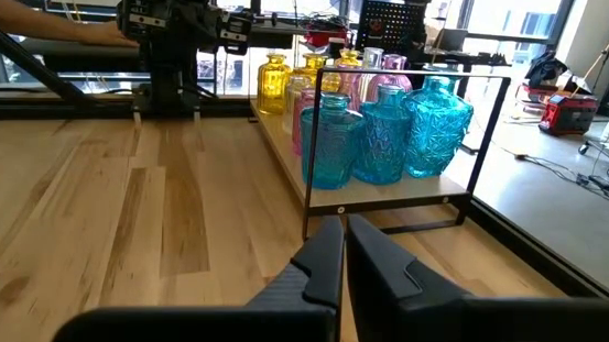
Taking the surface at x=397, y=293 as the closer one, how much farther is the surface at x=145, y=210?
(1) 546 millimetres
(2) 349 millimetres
2
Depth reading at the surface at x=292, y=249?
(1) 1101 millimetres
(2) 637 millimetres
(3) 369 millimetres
3
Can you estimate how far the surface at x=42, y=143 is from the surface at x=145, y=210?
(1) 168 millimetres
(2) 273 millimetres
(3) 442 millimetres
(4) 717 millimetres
2
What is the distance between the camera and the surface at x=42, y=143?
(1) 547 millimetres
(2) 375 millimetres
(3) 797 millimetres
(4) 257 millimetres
1
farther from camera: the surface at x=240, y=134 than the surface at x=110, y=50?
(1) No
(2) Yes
1
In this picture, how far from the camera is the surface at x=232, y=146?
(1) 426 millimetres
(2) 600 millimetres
2
